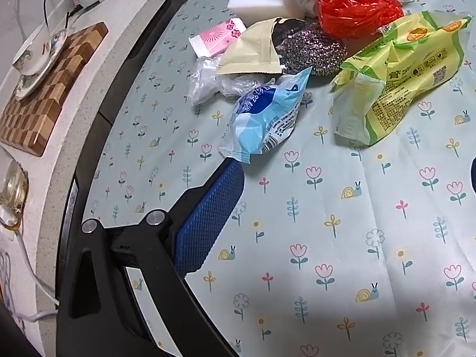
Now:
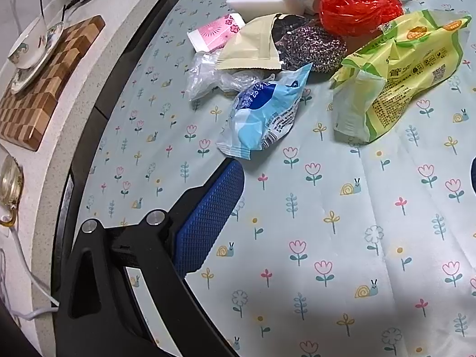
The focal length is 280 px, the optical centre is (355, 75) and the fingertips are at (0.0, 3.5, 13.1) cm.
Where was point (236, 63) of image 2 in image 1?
[237, 68]
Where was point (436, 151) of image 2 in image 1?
[438, 153]
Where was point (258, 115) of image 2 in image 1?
[258, 119]
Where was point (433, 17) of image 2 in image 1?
[433, 19]
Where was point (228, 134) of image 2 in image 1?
[229, 139]
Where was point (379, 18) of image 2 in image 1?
[379, 20]
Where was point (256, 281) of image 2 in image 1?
[257, 284]
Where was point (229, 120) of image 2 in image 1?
[230, 124]
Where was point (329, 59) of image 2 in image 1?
[329, 62]
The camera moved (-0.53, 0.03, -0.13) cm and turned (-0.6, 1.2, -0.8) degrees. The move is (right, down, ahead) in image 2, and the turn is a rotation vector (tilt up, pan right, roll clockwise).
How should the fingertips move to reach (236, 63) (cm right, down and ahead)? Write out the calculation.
In image 1: (237, 68)
Lens distortion: small
With the camera's turn undone = (237, 68) rotated by (0.6, -1.2, 0.8) degrees = (230, 63)
Parallax in x = 230 - 236 = -6 px, too small to triangulate
Estimated depth ~ 30.5 cm
Right of the camera ~ -13.9 cm
Down from the camera ~ -1.4 cm
Offset = (right, down, depth) - fingertips = (-13.9, -1.4, 30.5) - (0.0, 3.5, 13.1) = (-13.9, -4.9, 17.4) cm
Between the fingers? no
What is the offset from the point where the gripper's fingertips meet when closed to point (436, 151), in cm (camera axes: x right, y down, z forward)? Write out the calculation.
In image 1: (438, 153)
Lens distortion: small
With the camera's turn undone = (438, 153) rotated by (0.6, -1.2, 0.8) degrees = (430, 150)
Parallax in x = 430 - 436 = -6 px, too small to triangulate
Estimated depth ~ 26.2 cm
Right of the camera ~ 8.1 cm
Down from the camera ~ 7.5 cm
Offset = (right, down, depth) - fingertips = (8.1, 7.5, 26.2) - (0.0, 3.5, 13.1) = (8.1, 4.0, 13.1) cm
Between the fingers? no
